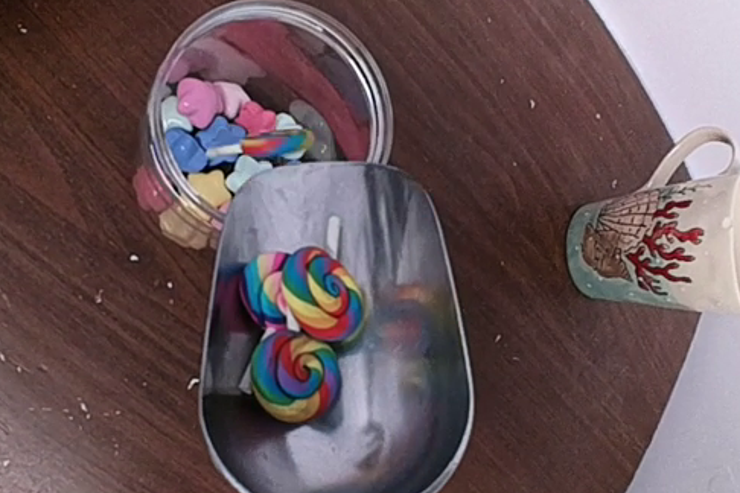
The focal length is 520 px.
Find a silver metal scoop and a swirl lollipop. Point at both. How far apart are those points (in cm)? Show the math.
Silver metal scoop: at (343, 475), depth ≈ 10.1 cm
Swirl lollipop: at (296, 373), depth ≈ 11.5 cm
Gap in the image plane ≈ 2.2 cm
Depth gap = 11.5 - 10.1 = 1.4 cm
Total distance = sqrt(gap in the image plane^2 + depth gap^2) = sqrt(2.2^2 + 1.4^2) = 2.6 cm
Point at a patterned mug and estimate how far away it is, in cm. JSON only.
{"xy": [687, 244], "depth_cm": 26.0}
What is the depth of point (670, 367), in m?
0.438
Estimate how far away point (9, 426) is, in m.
0.204
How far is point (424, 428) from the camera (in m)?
0.103
